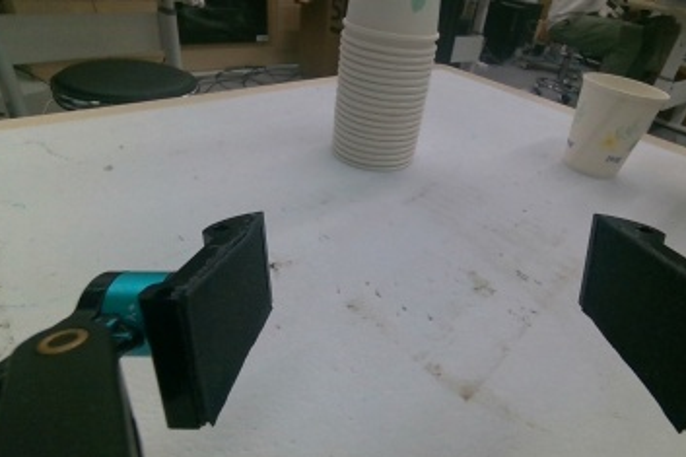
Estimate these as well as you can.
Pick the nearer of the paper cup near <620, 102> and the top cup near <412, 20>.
the top cup
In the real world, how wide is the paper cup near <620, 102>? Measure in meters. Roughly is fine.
0.06 m
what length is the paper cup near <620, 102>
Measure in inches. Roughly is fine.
4 in
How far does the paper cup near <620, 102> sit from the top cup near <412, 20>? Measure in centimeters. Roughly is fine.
19 cm
